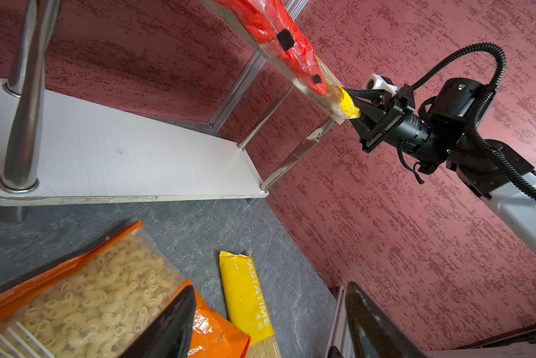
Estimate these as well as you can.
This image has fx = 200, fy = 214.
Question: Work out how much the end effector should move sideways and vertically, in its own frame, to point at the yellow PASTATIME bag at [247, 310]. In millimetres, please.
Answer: To line the gripper up with the yellow PASTATIME bag at [247, 310] in its own frame, it should move 40 mm to the left and 285 mm down.

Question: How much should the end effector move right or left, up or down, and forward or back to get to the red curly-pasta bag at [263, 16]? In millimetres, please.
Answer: I'd say 3 mm to the left, 120 mm up and 119 mm forward.

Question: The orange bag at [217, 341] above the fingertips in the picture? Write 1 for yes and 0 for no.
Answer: 0.

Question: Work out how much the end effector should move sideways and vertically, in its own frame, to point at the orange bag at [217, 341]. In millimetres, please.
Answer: In the end effector's frame, pointing the fingers straight at the orange bag at [217, 341] calls for a shift of 75 mm to the left and 242 mm down.

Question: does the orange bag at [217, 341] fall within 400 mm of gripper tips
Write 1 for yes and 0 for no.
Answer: 1

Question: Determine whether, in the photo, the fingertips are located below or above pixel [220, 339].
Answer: In the photo, the fingertips are above pixel [220, 339].

